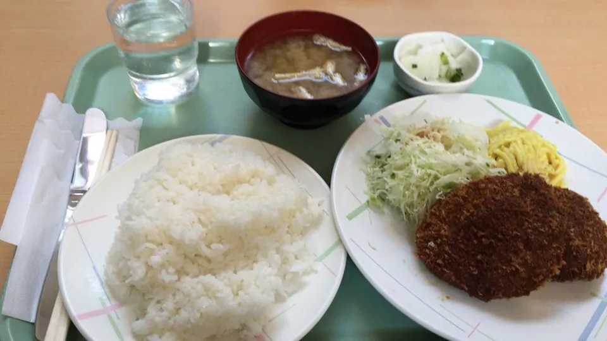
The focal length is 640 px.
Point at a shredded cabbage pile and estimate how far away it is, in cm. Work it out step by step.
Position in the image: (425, 163)
Opposite edges: (367, 184), (487, 140)
Apparent size = √((487 - 367)² + (184 - 140)²) = 128 px
Real size ≈ 9.8 cm
Distance = focal length · real size / apparent size = 640 · 9.8 / 128 = 49.0 cm
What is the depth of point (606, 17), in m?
0.711
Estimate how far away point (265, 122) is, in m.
0.547
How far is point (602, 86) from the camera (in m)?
0.619
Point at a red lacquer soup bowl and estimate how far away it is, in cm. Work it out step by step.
Position in the image: (301, 27)
Opposite edges: (236, 60), (377, 69)
Apparent size = √((377 - 236)² + (69 - 60)²) = 141 px
Real size ≈ 11.6 cm
Distance = focal length · real size / apparent size = 640 · 11.6 / 141 = 52.7 cm
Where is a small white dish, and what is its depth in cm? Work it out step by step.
Position in the image: (453, 47)
Opposite edges: (393, 62), (482, 64)
Apparent size = √((482 - 393)² + (64 - 62)²) = 89 px
Real size ≈ 7.8 cm
Distance = focal length · real size / apparent size = 640 · 7.8 / 89 = 56.1 cm
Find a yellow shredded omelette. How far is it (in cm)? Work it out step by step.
Position in the image: (525, 153)
Opposite edges: (486, 130), (564, 173)
Apparent size = √((564 - 486)² + (173 - 130)²) = 89 px
Real size ≈ 7.0 cm
Distance = focal length · real size / apparent size = 640 · 7.0 / 89 = 50.3 cm
